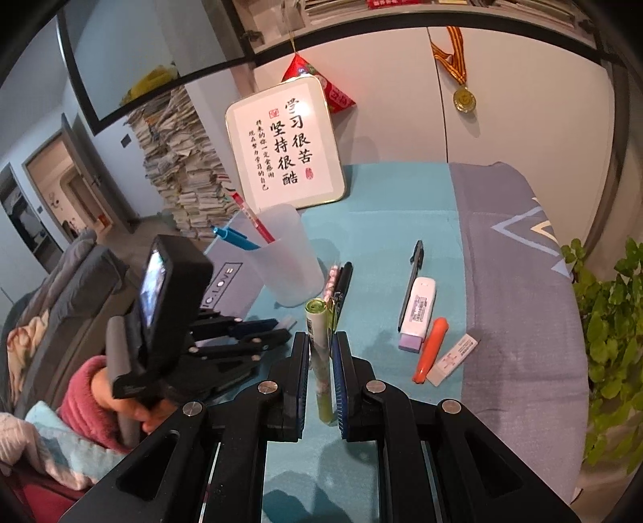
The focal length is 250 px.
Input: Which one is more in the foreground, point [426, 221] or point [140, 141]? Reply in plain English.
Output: Depth-wise, of point [426, 221] and point [140, 141], the nearer is point [426, 221].
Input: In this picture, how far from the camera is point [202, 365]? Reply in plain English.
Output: The camera's distance to point [202, 365] comes out to 16.1 cm.
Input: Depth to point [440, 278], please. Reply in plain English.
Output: From where the picture was taken, point [440, 278] is about 25.3 cm away.
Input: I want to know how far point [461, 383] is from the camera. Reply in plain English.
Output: Relative to the camera, point [461, 383] sits at a depth of 17.2 cm.
